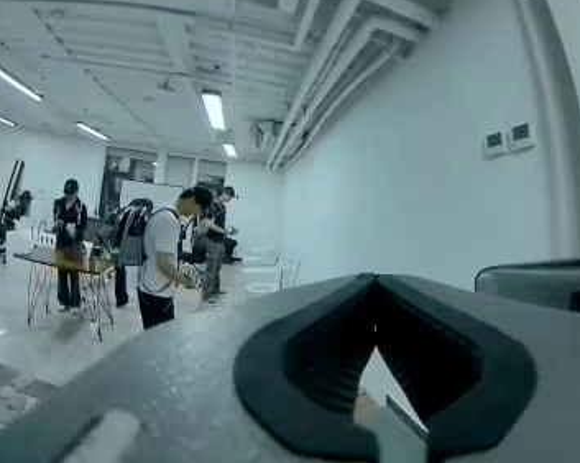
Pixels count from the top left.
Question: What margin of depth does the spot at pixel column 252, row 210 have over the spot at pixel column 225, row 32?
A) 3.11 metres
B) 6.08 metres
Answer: A) 3.11 metres

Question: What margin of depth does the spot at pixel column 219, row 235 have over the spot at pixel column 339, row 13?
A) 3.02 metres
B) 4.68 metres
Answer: A) 3.02 metres

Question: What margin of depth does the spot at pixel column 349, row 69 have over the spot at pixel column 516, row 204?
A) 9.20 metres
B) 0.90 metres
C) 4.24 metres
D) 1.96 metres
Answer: B) 0.90 metres

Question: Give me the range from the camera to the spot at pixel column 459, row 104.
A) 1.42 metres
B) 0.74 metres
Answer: B) 0.74 metres

